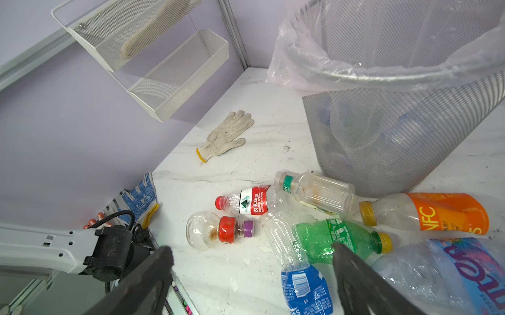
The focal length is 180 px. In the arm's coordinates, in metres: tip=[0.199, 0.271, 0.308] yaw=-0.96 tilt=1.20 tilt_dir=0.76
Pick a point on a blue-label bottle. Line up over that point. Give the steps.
Blue-label bottle: pixel (306, 289)
Where the gripper would land: (306, 290)
Gap right in the picture ≈ 0.000 m
Gap up in the picture ≈ 0.002 m
Picture right, in the arm's axes = (cos(yaw), sin(yaw)) = (cos(-0.96), sin(-0.96)) = (0.574, -0.819)
Picture up, in the arm's axes = (-sin(yaw), cos(yaw)) = (0.819, 0.574)
Move = gap right × picture right + gap up × picture up = 0.000 × (0.574, -0.819) + 0.002 × (0.819, 0.574) = (0.002, 0.001) m
Goal = tip + move = (0.199, 0.271) + (0.002, 0.001) = (0.201, 0.272) m
Distance to move = √(0.002² + 0.001²) = 0.002 m
Already lined up (within 0.02 m)? 0.002 < 0.02, so yes
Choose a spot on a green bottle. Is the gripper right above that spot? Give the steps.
Green bottle: pixel (322, 243)
Where the gripper would land: (306, 290)
Gap right in the picture ≈ 0.040 m
Gap up in the picture ≈ 0.060 m
Picture right, in the arm's axes = (cos(yaw), sin(yaw)) = (cos(-0.96), sin(-0.96)) = (0.574, -0.819)
Picture up, in the arm's axes = (-sin(yaw), cos(yaw)) = (0.819, 0.574)
Move = gap right × picture right + gap up × picture up = 0.040 × (0.574, -0.819) + 0.060 × (0.819, 0.574) = (0.072, 0.002) m
Goal = tip + move = (0.199, 0.271) + (0.072, 0.002) = (0.271, 0.273) m
Distance to move = √(0.072² + 0.002²) = 0.072 m
Lined up (within 0.02 m)? 0.072 ≥ 0.02, so no
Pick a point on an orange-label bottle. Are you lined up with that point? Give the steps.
Orange-label bottle: pixel (437, 213)
Where the gripper would land: (306, 290)
Gap right in the picture ≈ 0.207 m
Gap up in the picture ≈ 0.079 m
Picture right, in the arm's axes = (cos(yaw), sin(yaw)) = (cos(-0.96), sin(-0.96)) = (0.574, -0.819)
Picture up, in the arm's axes = (-sin(yaw), cos(yaw)) = (0.819, 0.574)
Move = gap right × picture right + gap up × picture up = 0.207 × (0.574, -0.819) + 0.079 × (0.819, 0.574) = (0.184, -0.124) m
Goal = tip + move = (0.199, 0.271) + (0.184, -0.124) = (0.383, 0.147) m
Distance to move = √(0.184² + (-0.124)²) = 0.222 m
Lined up (within 0.02 m)? 0.222 ≥ 0.02, so no
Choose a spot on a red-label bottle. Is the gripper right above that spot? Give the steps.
Red-label bottle: pixel (252, 200)
Where the gripper would land: (306, 290)
Gap right in the picture ≈ -0.081 m
Gap up in the picture ≈ 0.152 m
Picture right, in the arm's axes = (cos(yaw), sin(yaw)) = (cos(-0.96), sin(-0.96)) = (0.574, -0.819)
Picture up, in the arm's axes = (-sin(yaw), cos(yaw)) = (0.819, 0.574)
Move = gap right × picture right + gap up × picture up = -0.081 × (0.574, -0.819) + 0.152 × (0.819, 0.574) = (0.078, 0.154) m
Goal = tip + move = (0.199, 0.271) + (0.078, 0.154) = (0.277, 0.425) m
Distance to move = √(0.078² + 0.154²) = 0.173 m
Lined up (within 0.02 m)? 0.173 ≥ 0.02, so no
